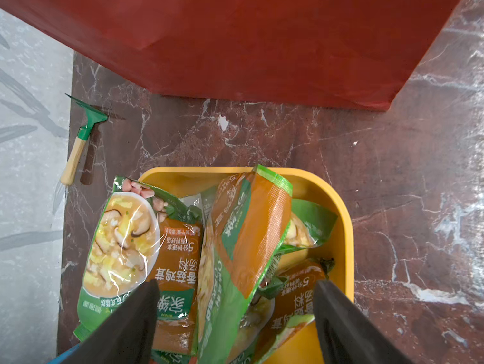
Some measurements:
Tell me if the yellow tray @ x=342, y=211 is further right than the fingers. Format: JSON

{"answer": true}

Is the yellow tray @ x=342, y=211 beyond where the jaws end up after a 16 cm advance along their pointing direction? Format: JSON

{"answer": false}

